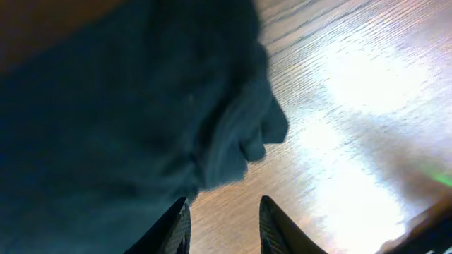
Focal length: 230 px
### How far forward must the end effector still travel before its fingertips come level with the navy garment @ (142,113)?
Around 7.2 centimeters to go.

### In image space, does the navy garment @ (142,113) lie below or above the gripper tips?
In the photo, the navy garment @ (142,113) is above the gripper tips.

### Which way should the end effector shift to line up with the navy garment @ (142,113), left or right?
Left.

